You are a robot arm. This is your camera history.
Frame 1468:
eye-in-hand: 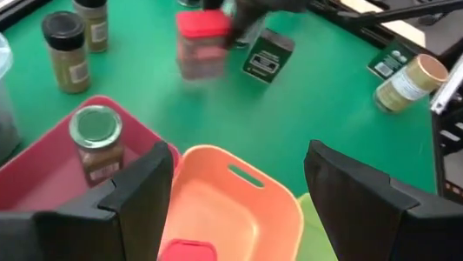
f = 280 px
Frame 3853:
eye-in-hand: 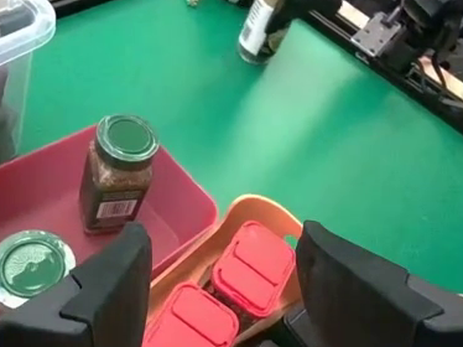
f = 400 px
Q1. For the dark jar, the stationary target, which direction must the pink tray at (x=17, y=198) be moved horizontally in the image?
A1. right

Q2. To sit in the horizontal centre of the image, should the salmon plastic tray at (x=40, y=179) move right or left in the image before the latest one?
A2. right

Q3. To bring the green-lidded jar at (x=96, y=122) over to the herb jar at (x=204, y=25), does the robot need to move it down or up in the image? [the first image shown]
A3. up

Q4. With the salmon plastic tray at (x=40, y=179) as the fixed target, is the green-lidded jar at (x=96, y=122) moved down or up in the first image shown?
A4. down

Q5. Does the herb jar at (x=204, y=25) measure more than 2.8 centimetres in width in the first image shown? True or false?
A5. true

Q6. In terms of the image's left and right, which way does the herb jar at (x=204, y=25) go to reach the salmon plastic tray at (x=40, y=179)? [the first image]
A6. left

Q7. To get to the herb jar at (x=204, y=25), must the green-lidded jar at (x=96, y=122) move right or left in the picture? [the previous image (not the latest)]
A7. right

